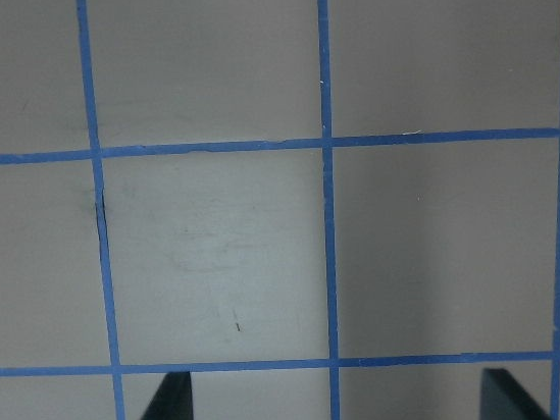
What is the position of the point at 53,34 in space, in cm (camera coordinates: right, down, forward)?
(-22.9, -17.8, 48.4)

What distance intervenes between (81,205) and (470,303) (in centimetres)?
42.6

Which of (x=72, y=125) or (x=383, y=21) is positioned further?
(x=72, y=125)

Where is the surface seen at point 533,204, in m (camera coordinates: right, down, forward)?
(0.263, -0.006, 0.479)

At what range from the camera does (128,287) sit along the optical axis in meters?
0.516

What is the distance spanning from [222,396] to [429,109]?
380mm

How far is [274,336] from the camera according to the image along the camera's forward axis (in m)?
0.513

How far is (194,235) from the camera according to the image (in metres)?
0.504

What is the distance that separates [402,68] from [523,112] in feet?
0.430

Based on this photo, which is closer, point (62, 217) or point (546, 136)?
point (546, 136)

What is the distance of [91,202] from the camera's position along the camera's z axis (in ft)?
1.658

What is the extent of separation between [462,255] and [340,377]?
0.187 m

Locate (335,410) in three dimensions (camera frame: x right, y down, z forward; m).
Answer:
(0.061, 0.222, 0.521)

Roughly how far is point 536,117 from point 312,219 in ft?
0.817

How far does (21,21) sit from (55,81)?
0.218ft

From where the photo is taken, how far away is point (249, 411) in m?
0.527

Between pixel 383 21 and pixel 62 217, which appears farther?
pixel 62 217

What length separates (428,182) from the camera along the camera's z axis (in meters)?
0.482

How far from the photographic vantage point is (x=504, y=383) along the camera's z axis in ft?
0.428

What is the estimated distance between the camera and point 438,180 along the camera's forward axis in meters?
0.481

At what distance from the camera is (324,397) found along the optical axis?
519mm
